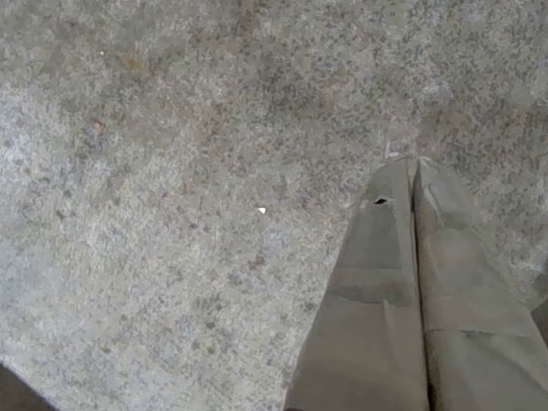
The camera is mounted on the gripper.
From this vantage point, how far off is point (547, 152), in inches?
17.9in
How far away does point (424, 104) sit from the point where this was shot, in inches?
18.1in
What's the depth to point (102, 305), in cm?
55.0cm
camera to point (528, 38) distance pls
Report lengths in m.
0.435m
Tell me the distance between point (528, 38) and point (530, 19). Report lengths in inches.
0.5in
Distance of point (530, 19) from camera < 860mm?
Yes
